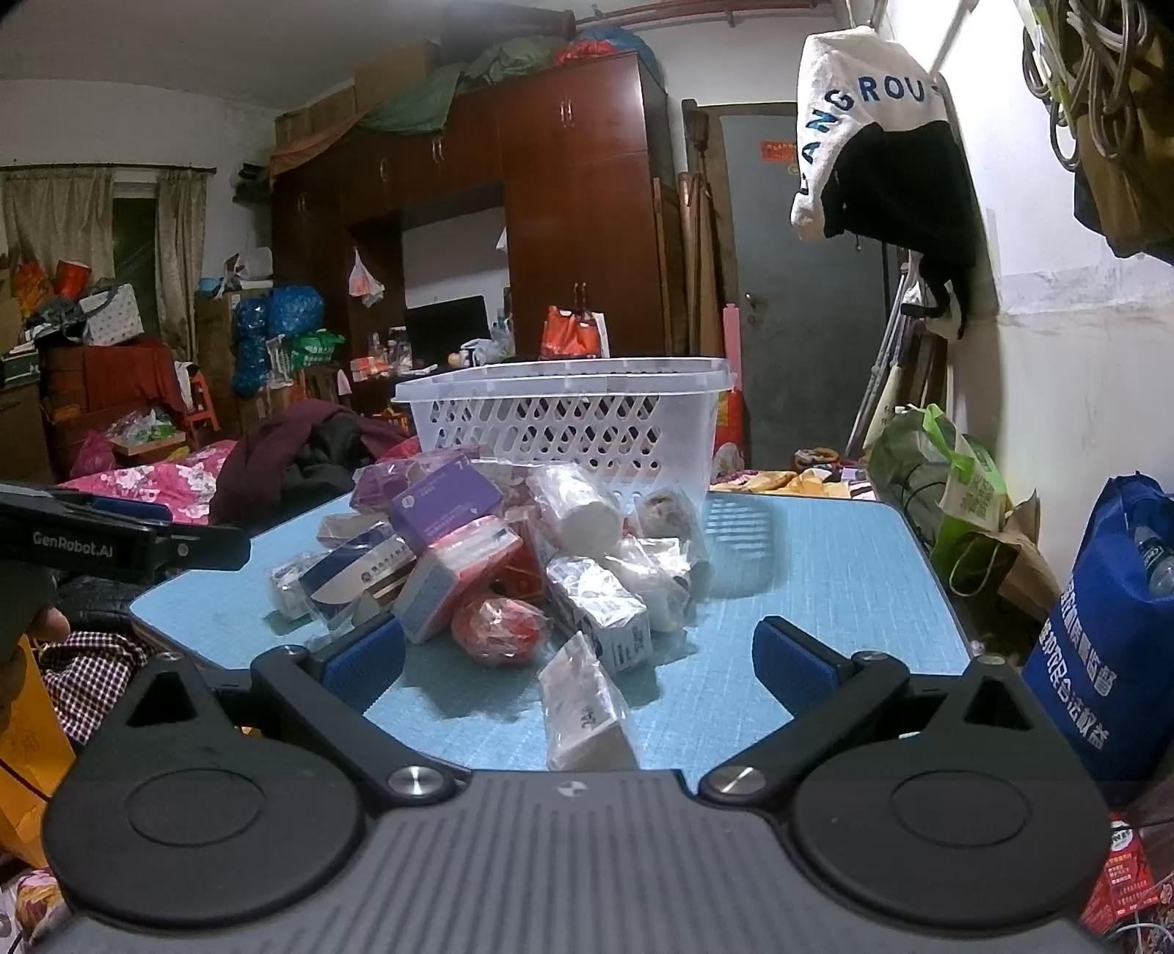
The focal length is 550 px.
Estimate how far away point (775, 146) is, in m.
2.230
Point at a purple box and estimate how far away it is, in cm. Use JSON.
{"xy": [454, 494], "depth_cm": 30.0}
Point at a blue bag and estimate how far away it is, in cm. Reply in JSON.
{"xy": [295, 306], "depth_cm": 288.3}
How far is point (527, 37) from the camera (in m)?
2.226
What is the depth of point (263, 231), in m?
3.300
